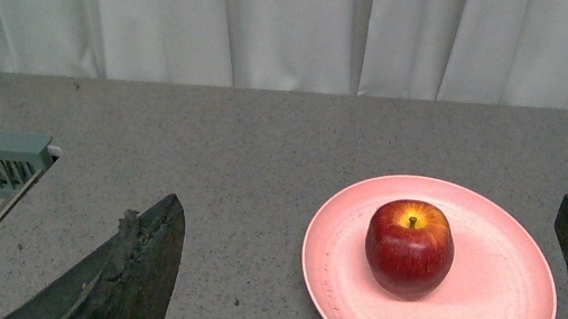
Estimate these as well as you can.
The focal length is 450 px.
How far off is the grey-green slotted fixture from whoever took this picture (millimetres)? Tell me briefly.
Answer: The depth of the grey-green slotted fixture is 562 millimetres.
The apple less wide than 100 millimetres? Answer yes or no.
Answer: Yes
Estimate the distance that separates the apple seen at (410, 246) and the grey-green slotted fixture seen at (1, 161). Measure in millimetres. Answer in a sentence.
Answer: In the real scene, the apple and the grey-green slotted fixture are separated by 523 millimetres, point to point.
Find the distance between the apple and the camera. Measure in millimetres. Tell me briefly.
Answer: The camera is separated from the apple by 359 millimetres.
